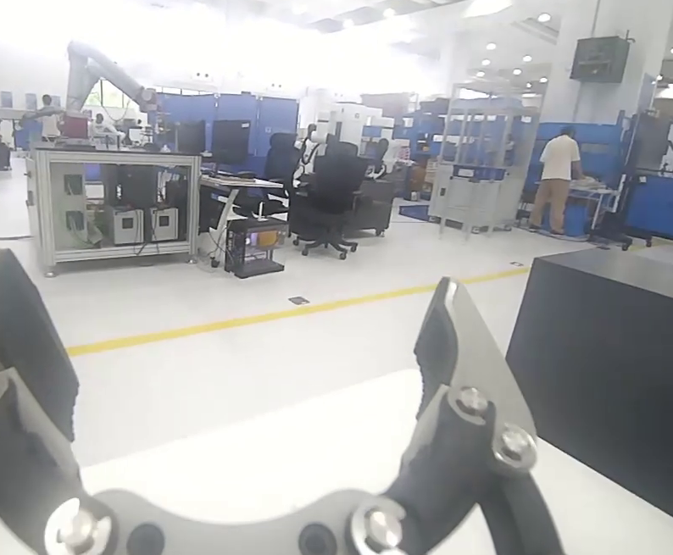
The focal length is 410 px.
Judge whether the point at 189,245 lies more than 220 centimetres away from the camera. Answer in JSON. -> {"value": true}
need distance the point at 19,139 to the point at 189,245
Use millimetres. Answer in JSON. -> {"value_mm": 4678}
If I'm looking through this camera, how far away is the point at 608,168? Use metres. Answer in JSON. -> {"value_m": 6.454}
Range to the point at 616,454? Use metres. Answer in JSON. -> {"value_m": 0.974}
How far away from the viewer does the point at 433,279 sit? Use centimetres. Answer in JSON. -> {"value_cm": 403.6}
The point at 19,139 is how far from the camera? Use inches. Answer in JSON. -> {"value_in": 218.6}
